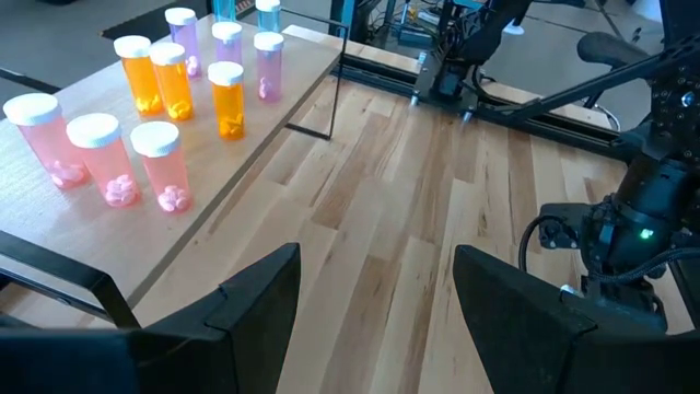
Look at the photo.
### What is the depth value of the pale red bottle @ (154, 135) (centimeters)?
About 21 cm.

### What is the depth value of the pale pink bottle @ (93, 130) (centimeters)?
About 20 cm.

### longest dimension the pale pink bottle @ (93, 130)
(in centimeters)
About 7 cm.

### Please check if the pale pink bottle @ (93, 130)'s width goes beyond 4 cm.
No.

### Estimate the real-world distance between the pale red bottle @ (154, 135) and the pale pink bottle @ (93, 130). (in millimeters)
About 33 mm.

